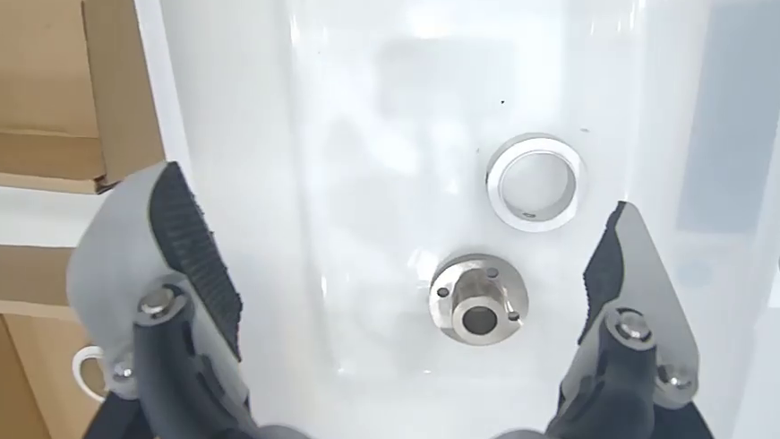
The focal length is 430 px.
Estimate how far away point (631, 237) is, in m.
0.101
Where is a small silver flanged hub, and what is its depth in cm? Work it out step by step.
Location: (478, 297)
Edges: (429, 300), (527, 300)
Size in pixels = 527 - 429 = 98 px
True size ≈ 5.5 cm
Depth = focal length · true size / size in pixels = 430 · 5.5 / 98 = 24.1 cm
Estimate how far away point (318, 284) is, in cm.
26.0
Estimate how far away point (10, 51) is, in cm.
23.7
